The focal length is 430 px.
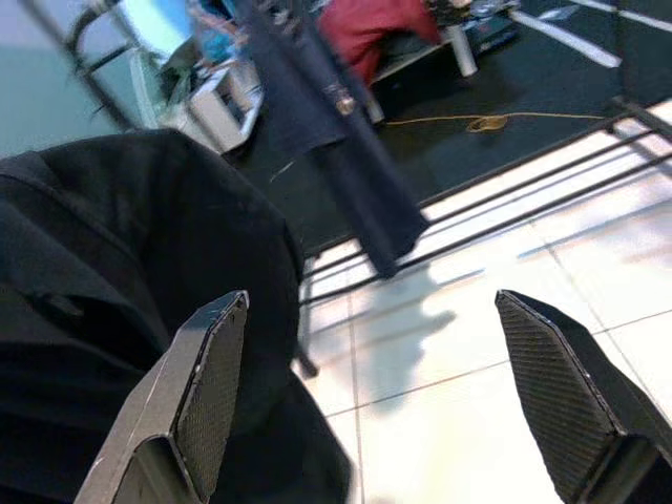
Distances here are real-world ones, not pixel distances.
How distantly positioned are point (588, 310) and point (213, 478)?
3.139 ft

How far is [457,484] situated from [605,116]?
3.469 ft

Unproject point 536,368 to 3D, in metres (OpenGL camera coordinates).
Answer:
(0.043, -0.026, -0.093)

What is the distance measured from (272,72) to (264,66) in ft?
0.06

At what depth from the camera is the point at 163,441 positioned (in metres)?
0.07

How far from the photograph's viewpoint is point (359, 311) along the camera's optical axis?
1.17 meters

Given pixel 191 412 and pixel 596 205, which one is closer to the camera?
pixel 191 412

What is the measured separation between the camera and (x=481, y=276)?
1050 millimetres

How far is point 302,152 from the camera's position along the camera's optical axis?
2.592ft

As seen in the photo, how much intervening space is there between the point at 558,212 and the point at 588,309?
0.29 m

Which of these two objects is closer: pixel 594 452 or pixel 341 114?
pixel 594 452

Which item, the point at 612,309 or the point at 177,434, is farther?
the point at 612,309

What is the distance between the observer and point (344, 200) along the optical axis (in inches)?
35.16

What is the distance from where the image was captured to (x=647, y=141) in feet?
3.58

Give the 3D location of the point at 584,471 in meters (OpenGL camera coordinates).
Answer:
(0.042, -0.039, -0.074)

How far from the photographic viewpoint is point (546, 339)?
8.7 centimetres

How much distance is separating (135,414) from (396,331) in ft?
3.35

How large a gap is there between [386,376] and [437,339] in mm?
144

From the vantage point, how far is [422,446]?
2.761 ft

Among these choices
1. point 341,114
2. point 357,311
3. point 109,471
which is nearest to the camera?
point 109,471

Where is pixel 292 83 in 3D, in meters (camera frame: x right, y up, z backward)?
(-0.080, 0.286, -0.745)

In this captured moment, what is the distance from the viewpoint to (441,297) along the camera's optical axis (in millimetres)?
1068

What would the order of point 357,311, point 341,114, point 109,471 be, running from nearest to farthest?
point 109,471, point 341,114, point 357,311
